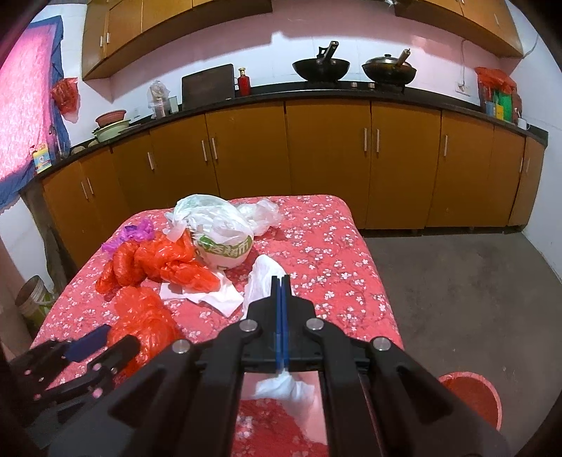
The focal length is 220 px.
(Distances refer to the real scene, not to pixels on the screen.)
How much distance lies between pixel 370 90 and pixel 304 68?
378mm

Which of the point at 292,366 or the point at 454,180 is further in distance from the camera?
the point at 454,180

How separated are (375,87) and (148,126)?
4.022 feet

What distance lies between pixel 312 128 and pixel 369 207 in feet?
1.575

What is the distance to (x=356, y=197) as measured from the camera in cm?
100.7

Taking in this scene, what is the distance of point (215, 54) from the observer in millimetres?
1125

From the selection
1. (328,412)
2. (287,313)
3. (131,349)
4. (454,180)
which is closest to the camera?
(328,412)

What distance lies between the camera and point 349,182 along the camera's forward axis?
0.972 metres

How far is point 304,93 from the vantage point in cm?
77.6

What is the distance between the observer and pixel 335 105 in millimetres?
791

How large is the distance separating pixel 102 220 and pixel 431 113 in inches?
74.91

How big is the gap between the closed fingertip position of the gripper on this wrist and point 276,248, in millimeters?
193

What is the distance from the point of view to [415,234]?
1.098 meters

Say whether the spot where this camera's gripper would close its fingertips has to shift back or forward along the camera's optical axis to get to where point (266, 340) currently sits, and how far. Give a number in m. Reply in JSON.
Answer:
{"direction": "back", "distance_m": 0.055}

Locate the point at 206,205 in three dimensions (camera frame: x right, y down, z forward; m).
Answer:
(-0.100, -0.032, 0.280)

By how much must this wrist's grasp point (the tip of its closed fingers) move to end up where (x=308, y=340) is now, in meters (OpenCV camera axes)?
(0.010, 0.006, -0.055)

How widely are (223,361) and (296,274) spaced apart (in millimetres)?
216

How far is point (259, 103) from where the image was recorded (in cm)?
82.9

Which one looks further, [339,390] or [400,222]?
[400,222]

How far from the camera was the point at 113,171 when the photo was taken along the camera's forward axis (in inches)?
42.30

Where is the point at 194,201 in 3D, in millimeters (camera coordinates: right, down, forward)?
(-116, -38, 278)

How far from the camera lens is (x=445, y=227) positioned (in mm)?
1078

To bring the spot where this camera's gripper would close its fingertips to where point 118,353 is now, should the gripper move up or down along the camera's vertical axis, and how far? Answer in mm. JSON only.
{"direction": "down", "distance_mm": 49}

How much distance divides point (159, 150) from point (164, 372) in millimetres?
1227

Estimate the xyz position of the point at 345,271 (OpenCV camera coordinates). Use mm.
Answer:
(84, 54, 264)

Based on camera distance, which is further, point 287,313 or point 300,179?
point 300,179

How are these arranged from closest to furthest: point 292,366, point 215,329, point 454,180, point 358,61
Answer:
point 292,366 → point 215,329 → point 454,180 → point 358,61
